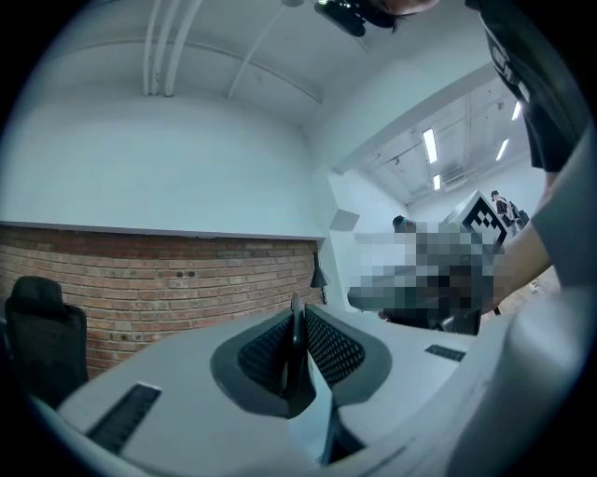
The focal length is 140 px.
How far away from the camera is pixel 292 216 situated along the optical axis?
1.11 m

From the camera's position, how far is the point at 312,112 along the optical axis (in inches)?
60.33

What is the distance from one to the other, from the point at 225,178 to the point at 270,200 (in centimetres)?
36.2

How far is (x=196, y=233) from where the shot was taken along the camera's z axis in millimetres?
684

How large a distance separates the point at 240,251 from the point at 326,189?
93.3cm

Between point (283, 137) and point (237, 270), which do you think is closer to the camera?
point (237, 270)

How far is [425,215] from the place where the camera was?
431.3 cm

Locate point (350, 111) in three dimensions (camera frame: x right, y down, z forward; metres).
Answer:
(0.548, -1.320, 1.130)

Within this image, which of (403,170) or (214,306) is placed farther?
(403,170)

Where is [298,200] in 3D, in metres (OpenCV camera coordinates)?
(0.007, -0.318, 1.221)

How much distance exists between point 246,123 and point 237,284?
4.851 ft

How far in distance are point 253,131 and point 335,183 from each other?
3.140 feet

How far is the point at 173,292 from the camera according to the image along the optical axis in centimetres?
58.6

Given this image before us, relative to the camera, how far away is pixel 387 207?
3.17 meters

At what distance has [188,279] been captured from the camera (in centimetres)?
66.1

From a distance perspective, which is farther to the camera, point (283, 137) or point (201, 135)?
point (283, 137)

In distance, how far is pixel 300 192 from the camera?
1.27 metres

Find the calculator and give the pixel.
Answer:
[296, 347]
